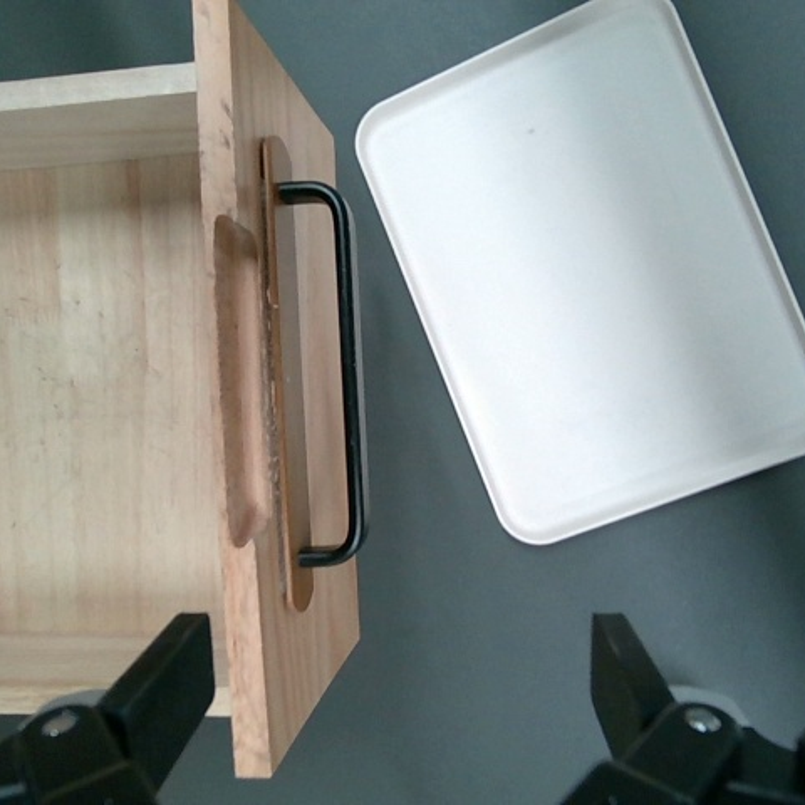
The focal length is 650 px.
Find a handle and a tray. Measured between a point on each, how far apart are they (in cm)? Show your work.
Handle: pixel (290, 192), depth ≈ 27.8 cm
Tray: pixel (597, 280), depth ≈ 51.4 cm
Gap across the image ≈ 19.2 cm
Depth gap = 51.4 − 27.8 = 23.6 cm
Total distance = √(gap across the image² + depth gap²) = √(19.2² + 23.6²) = 30.4 cm
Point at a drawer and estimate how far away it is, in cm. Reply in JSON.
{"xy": [119, 440], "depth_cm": 35.9}
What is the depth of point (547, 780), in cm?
53.1
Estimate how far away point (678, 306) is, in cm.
50.5
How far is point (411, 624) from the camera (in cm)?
54.6
